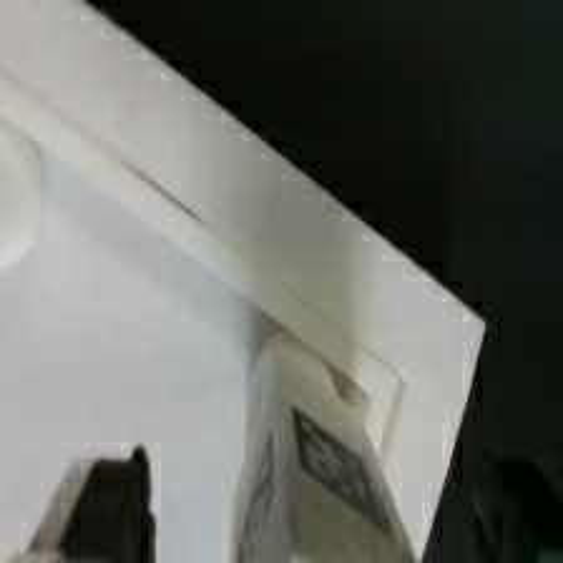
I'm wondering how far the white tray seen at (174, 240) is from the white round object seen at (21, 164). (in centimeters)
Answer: 5.4
